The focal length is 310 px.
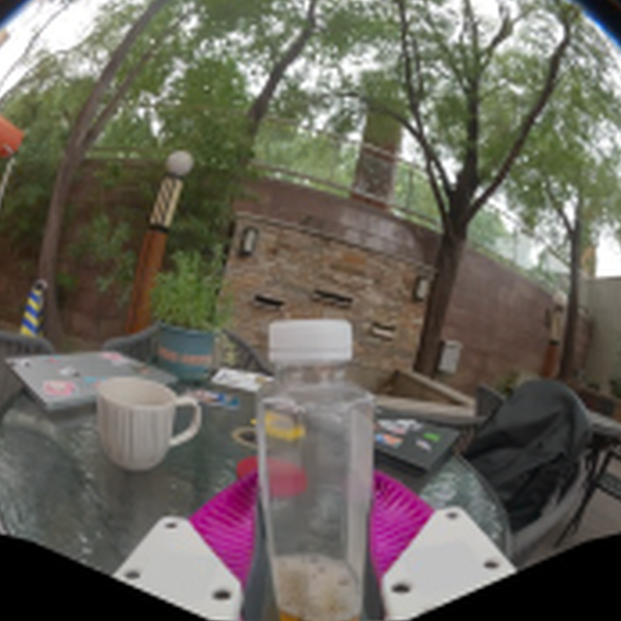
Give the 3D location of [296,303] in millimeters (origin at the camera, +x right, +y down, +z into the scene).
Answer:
(-154, -81, 3382)

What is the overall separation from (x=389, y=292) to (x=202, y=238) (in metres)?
2.207

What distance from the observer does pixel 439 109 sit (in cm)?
323.2

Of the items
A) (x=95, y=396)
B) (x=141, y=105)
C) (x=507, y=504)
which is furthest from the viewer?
(x=141, y=105)

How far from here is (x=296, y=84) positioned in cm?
315.6

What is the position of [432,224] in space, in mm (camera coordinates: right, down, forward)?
(1612, -1184, 3864)

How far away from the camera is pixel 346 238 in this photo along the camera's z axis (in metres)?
3.528

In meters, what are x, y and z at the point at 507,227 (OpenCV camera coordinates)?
(3.130, -1.417, 4.165)

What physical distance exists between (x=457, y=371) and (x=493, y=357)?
796mm

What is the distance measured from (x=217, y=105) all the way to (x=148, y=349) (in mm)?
2904

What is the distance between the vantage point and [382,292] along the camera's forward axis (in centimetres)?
366.4

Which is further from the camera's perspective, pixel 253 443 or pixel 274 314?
pixel 274 314

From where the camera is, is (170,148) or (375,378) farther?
(375,378)

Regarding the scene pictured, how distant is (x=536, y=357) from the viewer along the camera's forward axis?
4.638m

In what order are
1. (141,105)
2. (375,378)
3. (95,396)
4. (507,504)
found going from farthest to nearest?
(375,378), (141,105), (507,504), (95,396)

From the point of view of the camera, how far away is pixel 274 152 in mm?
3238

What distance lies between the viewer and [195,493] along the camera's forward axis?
25.9 centimetres

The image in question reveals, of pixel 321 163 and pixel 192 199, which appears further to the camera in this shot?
pixel 321 163

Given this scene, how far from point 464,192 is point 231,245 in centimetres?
303.2

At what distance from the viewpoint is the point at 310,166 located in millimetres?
3375

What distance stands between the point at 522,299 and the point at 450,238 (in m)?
1.961

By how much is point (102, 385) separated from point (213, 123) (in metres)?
3.131

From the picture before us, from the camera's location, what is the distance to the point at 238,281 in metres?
3.198
